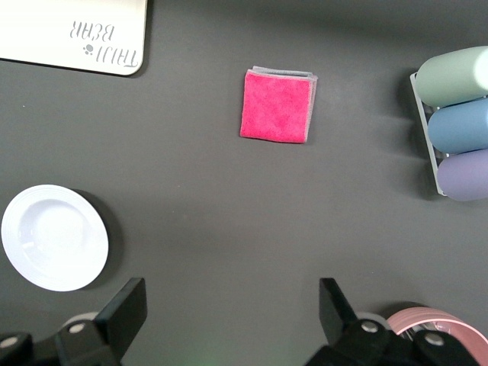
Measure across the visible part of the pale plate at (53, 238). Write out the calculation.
Actual size ≈ 22.5 cm
Edges: (14, 197), (94, 278)
Apparent size = sqrt((94 - 14)^2 + (278 - 197)^2) = 114 px
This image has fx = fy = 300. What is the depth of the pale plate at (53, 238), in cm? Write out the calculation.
Distance = focal length * actual size / apparent size = 300 * 22.5 / 114 = 59.2 cm
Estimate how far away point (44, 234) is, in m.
0.604
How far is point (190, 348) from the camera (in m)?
0.629
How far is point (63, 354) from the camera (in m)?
0.094
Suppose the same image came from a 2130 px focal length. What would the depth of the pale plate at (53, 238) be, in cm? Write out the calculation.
Distance = focal length * actual size / apparent size = 2130 * 22.5 / 114 = 420.4 cm
